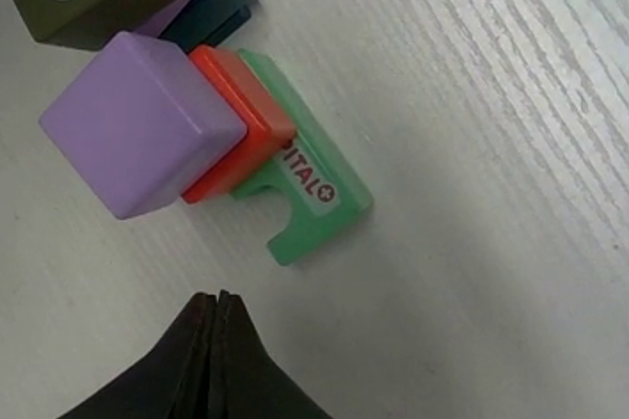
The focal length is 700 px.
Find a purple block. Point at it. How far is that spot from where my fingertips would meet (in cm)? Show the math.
Where the fingertips would meet: at (217, 311), depth ≈ 14.9 cm
Purple block: at (137, 125), depth ≈ 14.8 cm
Forward = object depth − fingertip depth = 14.8 − 14.9 = -0.1 cm
Right of the fingertips ≈ -1.7 cm
Down from the fingertips ≈ -4.0 cm
Distance = √(forward² + right² + down²) = √((-0.1)² + (-1.7)² + (-4.0)²) = 4.3 cm
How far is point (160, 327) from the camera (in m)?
0.26
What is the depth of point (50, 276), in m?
0.26
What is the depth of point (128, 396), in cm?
9.0
